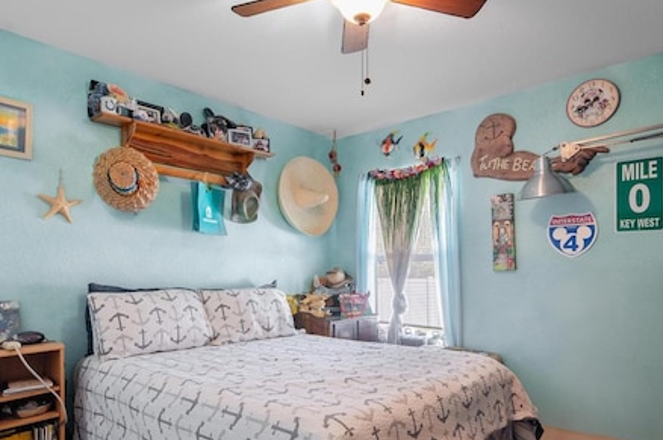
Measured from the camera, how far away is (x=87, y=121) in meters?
2.80

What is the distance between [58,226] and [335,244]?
2508 mm

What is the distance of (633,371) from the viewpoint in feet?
9.00

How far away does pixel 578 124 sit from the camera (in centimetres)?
310

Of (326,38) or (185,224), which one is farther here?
(185,224)

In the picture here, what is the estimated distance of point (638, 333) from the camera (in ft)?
9.03

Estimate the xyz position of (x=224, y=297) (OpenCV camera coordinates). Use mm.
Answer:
(-758, 555, 3017)

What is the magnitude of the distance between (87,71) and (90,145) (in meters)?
0.47

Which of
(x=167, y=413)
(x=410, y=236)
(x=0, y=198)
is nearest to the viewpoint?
(x=167, y=413)

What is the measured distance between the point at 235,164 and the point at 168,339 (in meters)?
1.59

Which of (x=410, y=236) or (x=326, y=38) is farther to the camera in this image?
(x=410, y=236)

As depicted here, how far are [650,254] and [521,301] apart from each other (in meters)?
0.85

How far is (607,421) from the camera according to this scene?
280 centimetres

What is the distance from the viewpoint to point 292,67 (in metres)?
2.97

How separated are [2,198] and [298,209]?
7.35 ft

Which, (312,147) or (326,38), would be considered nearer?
(326,38)

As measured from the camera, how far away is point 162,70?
9.89 ft

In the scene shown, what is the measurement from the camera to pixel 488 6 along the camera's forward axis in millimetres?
2321

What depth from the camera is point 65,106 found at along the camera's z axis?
271 cm

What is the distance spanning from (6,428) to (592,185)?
373cm

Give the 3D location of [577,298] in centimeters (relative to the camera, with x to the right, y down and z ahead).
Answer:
(171, 56, 300)

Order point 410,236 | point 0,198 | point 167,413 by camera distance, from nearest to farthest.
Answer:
point 167,413 < point 0,198 < point 410,236

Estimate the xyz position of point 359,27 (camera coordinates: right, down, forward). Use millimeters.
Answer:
(126, -864, 2052)
